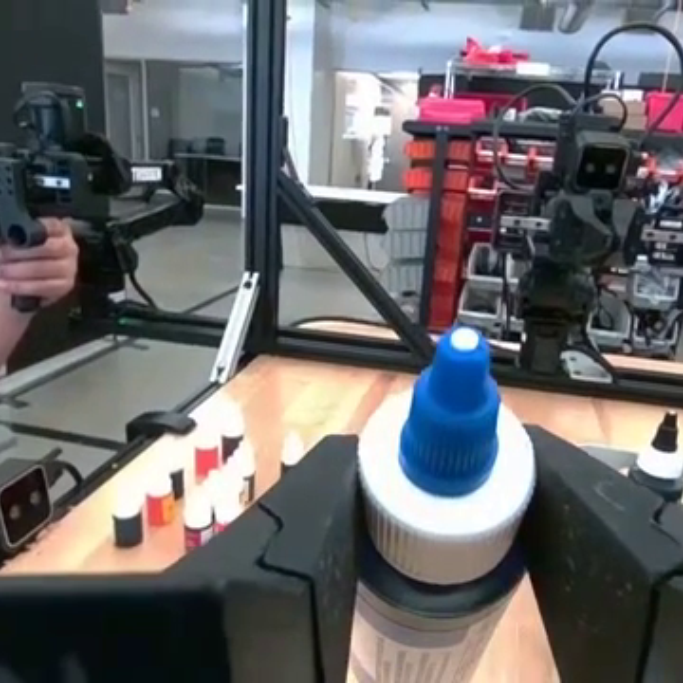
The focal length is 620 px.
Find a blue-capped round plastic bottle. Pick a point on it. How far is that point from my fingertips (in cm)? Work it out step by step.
Where the fingertips would meet: at (438, 449), depth ≈ 10.9 cm
Blue-capped round plastic bottle: at (444, 444), depth ≈ 8.1 cm
Forward = object depth - fingertip depth = 8.1 - 10.9 = -2.8 cm
Right of the fingertips ≈ -0.2 cm
Down from the fingertips ≈ -0.5 cm
Distance = √(forward² + right² + down²) = √((-2.8)² + (-0.2)² + (-0.5)²) = 2.9 cm
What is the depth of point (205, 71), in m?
4.808
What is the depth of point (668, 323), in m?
2.214
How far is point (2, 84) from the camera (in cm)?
242.5
